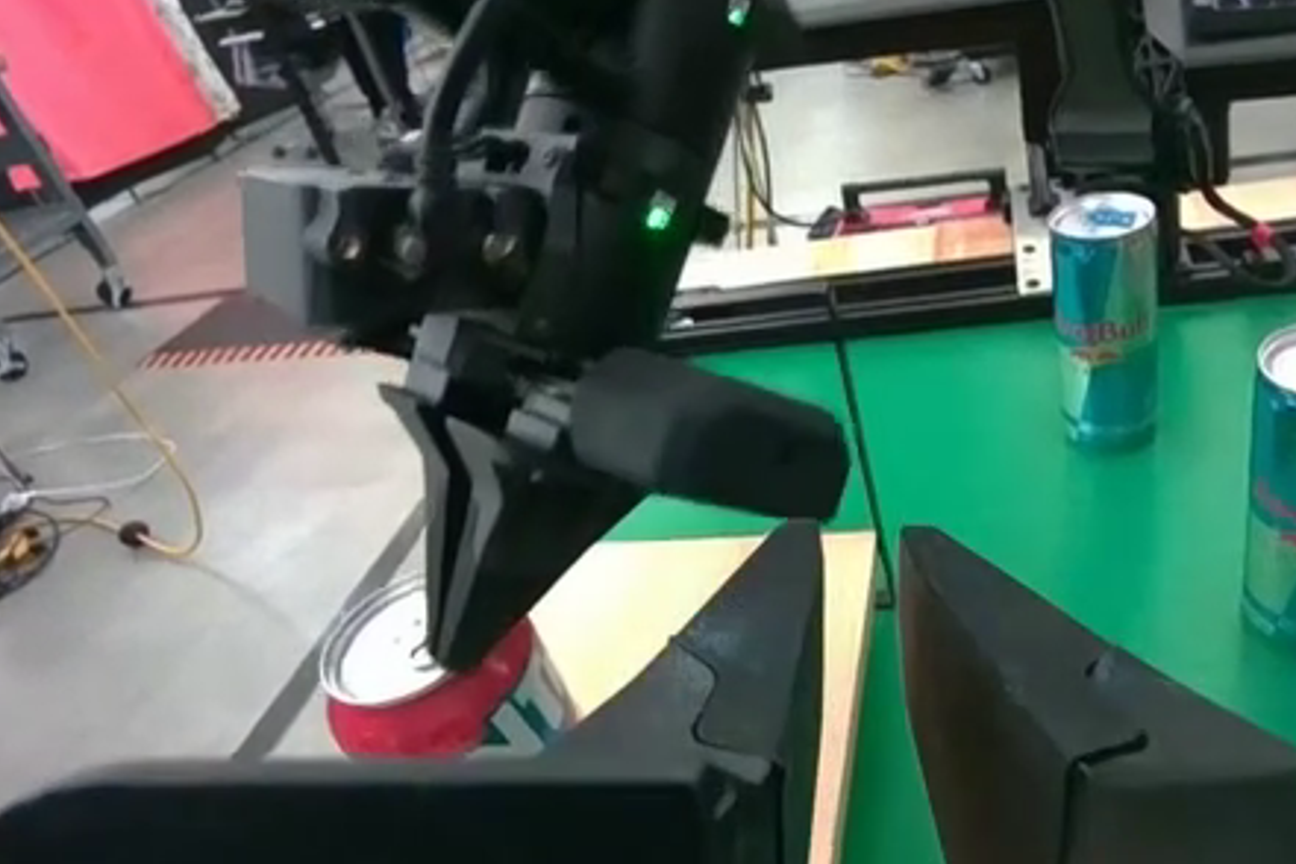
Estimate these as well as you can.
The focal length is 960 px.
Query: width of the blue-silver can at (x=1100, y=221)? Reply in plain English.
Result: Just about 2.0 inches.
Query: Which is further off, the blue-silver can at (x=1100, y=221) or the red cola can at (x=415, y=709)? Reply in plain English.
Result: The blue-silver can is further away.
Query: How long is it, the blue-silver can at (x=1100, y=221)? Reply in plain English.
Result: Best guess, 5.5 inches.
